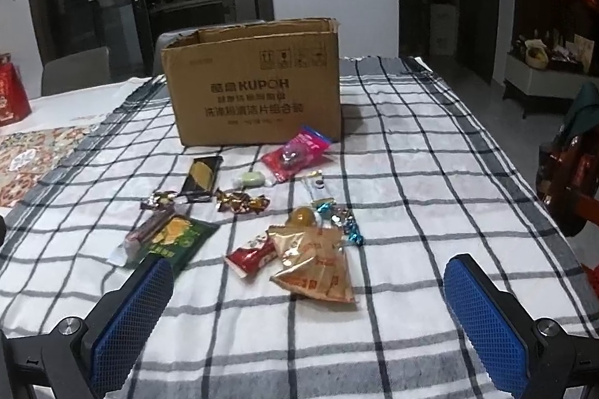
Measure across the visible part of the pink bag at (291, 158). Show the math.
Real size ≈ 7.8 cm
Edge pixels: (272, 172), (324, 136)
Apparent size = √((324 − 272)² + (172 − 136)²) = 63 px
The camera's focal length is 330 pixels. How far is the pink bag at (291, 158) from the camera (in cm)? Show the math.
Depth = focal length × real size / apparent size = 330 × 7.8 / 63 = 40.9 cm
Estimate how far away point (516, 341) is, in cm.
5.9
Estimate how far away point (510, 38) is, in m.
2.153
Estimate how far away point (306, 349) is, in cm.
21.1
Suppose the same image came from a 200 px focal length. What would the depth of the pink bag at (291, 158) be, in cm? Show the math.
Depth = focal length × real size / apparent size = 200 × 7.8 / 63 = 24.8 cm
